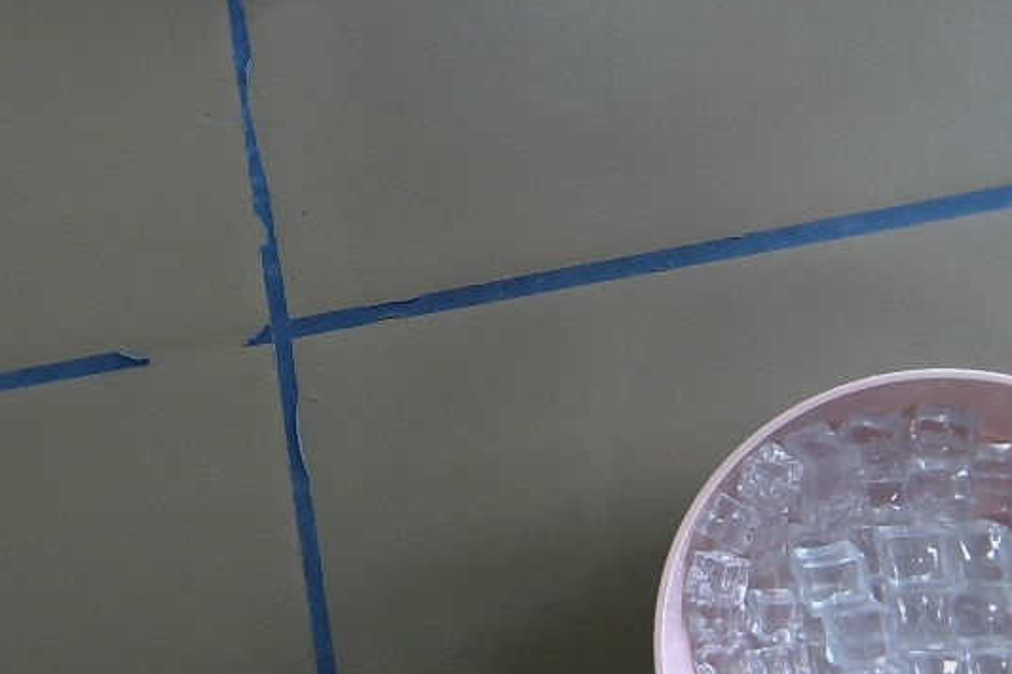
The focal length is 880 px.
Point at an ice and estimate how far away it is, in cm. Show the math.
Pixel: (832, 572)
Edges: (797, 582), (866, 566)
Apparent span = sqrt((866 - 797)^2 + (582 - 566)^2) = 71 px
Real span ≈ 2.7 cm
Distance = focal length * real span / apparent span = 880 * 2.7 / 71 = 33.5 cm
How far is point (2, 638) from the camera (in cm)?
46.8
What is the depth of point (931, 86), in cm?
40.5
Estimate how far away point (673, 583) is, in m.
0.331
